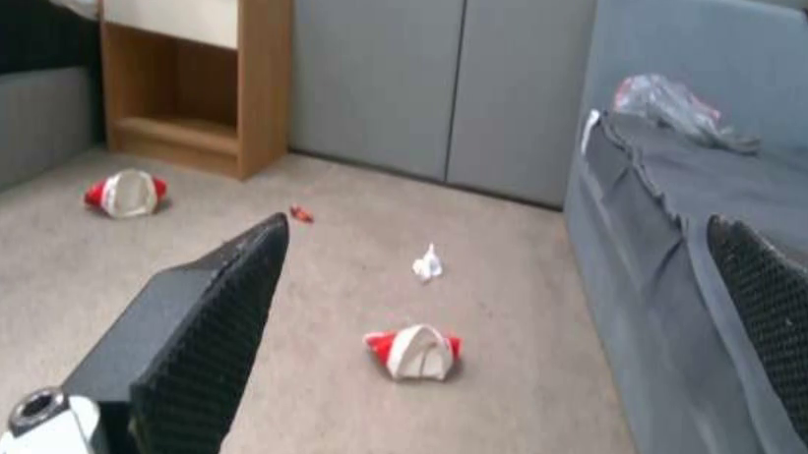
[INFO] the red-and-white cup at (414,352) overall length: 14.1 centimetres
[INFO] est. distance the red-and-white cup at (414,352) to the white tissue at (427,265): 31.4 centimetres
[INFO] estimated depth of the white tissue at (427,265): 103.9 centimetres
